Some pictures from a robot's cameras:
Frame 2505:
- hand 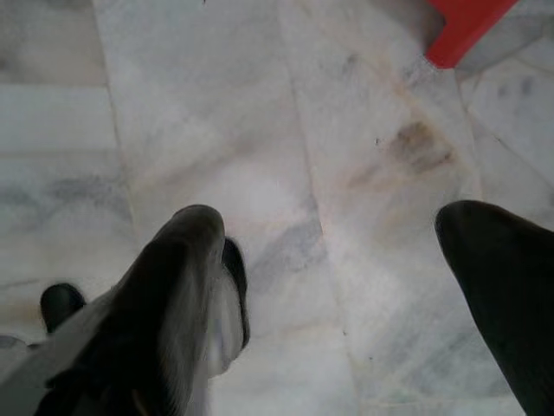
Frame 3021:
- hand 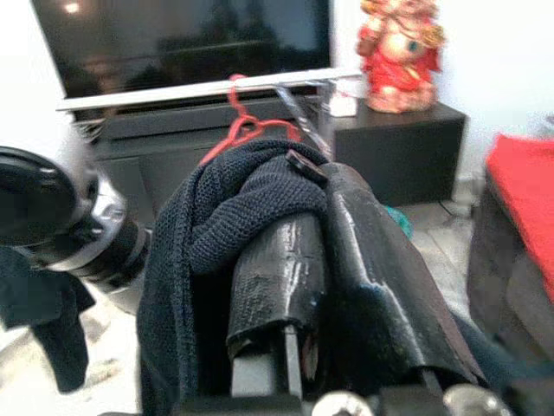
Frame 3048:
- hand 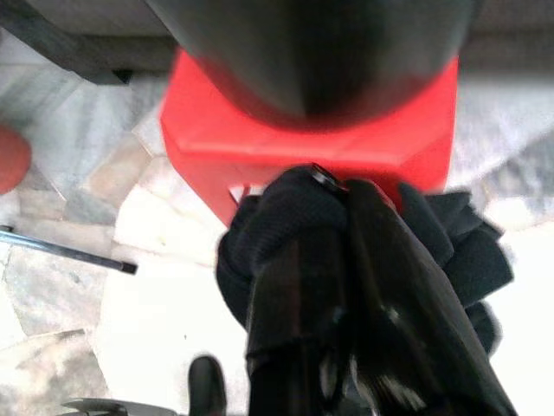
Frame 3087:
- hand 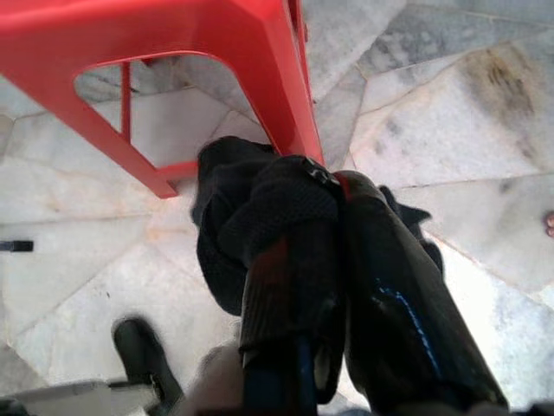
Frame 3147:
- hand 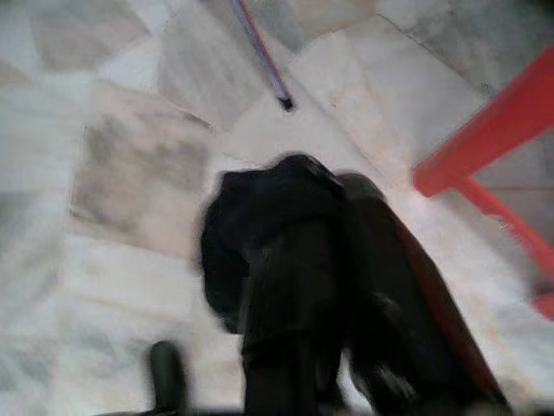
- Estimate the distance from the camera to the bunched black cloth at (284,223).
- 71 mm
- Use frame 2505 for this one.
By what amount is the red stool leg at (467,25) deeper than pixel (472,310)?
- 461 mm
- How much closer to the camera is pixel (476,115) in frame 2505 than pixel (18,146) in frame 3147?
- 164 mm
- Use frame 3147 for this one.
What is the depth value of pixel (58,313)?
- 688 mm
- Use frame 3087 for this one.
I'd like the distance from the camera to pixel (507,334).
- 590 mm
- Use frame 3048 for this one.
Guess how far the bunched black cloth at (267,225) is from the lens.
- 68 mm
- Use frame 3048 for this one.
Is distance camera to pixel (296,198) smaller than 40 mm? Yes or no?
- no
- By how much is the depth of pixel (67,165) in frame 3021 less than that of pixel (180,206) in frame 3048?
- 610 mm
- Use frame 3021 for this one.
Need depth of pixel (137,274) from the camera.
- 264 mm
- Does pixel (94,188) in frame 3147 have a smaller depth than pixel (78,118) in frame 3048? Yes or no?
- yes
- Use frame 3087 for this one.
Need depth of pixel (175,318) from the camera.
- 643 mm
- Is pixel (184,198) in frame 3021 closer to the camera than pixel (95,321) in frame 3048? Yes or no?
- yes
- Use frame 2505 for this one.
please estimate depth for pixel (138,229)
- 602 mm
